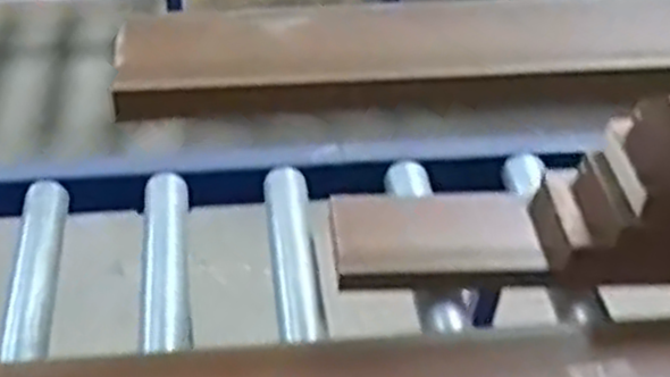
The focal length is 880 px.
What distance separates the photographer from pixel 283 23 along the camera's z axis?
0.879 metres

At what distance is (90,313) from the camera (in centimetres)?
205.0

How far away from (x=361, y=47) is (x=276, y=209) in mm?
354

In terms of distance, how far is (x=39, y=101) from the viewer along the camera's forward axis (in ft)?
8.033

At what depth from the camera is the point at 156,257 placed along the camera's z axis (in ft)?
3.629

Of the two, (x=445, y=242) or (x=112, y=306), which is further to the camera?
(x=112, y=306)

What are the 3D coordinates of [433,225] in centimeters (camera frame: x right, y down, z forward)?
(12.3, 4.6, 114.9)

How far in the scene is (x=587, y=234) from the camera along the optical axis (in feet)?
3.435

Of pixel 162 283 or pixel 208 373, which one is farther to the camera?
pixel 162 283

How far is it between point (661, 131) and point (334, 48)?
1.289 feet

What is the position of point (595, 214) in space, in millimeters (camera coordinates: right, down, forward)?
(295, 28, 1051)

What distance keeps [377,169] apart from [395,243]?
188mm

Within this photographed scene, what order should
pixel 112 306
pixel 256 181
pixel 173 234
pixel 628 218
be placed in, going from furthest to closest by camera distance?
pixel 112 306 > pixel 256 181 > pixel 173 234 > pixel 628 218

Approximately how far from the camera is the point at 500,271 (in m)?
1.122

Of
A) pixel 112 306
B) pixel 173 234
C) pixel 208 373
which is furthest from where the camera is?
pixel 112 306

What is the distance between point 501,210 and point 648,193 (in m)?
0.233

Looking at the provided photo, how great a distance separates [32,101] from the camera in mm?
2433

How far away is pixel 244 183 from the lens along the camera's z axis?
1287mm

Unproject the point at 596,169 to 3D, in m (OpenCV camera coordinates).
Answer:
(0.308, -0.023, 1.088)

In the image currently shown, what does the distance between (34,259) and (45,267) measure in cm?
1.9

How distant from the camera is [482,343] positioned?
98.9 centimetres

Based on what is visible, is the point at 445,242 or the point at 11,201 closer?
the point at 445,242

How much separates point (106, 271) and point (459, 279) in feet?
3.817
